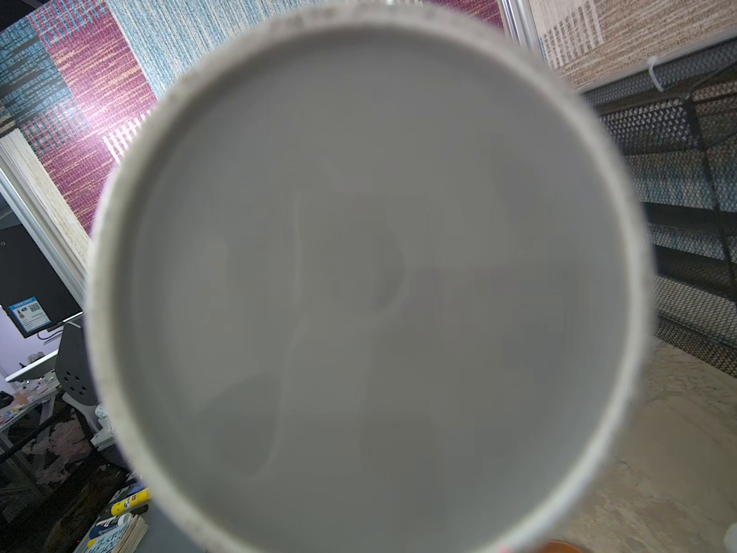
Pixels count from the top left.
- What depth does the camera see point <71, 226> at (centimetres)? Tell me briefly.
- The distance from the camera to point <71, 226> is 62.9 centimetres.
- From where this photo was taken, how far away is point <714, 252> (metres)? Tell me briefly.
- Looking through the camera, point <714, 252> is about 0.476 metres away.
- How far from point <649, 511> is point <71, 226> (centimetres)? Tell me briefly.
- The Euclidean distance from point <71, 226> to point <649, 511> measures 103.7 centimetres.
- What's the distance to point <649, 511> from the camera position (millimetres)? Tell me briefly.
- The distance from the camera to point <649, 511> is 357 millimetres.
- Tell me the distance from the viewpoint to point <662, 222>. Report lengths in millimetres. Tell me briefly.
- Looking through the camera, point <662, 222> is about 529 millimetres away.
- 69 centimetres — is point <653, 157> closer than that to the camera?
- Yep
